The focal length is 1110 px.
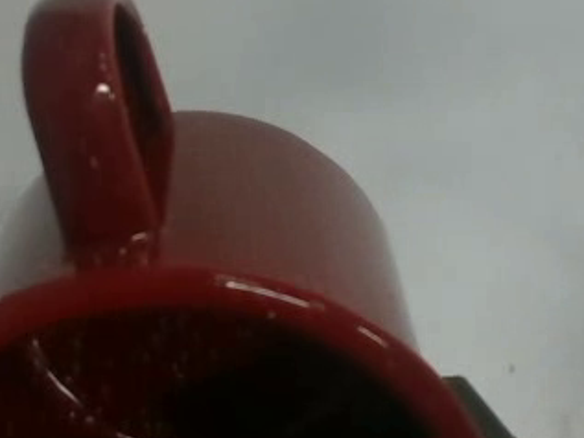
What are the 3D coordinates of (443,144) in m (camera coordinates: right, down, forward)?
(0.039, -0.020, 0.294)

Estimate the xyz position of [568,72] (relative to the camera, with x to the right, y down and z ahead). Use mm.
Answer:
(70, -37, 289)

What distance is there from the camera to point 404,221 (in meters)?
0.298

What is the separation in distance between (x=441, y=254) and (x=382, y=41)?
59 millimetres

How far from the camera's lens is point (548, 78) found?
290 mm

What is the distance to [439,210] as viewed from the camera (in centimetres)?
29.7

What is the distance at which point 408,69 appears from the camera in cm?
29.3

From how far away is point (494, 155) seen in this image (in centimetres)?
29.3

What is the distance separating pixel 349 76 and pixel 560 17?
5.5 cm

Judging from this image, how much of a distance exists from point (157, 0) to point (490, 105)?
9.2 centimetres

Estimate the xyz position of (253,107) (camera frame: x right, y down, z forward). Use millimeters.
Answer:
(-10, -30, 298)

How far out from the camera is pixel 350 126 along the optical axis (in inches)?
11.65

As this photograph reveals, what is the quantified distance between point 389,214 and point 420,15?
0.052 m

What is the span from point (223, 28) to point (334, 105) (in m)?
0.036

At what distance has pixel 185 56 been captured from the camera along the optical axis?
0.977 ft

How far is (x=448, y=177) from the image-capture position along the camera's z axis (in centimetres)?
29.5

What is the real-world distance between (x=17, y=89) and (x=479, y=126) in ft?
0.410

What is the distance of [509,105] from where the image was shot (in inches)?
11.48
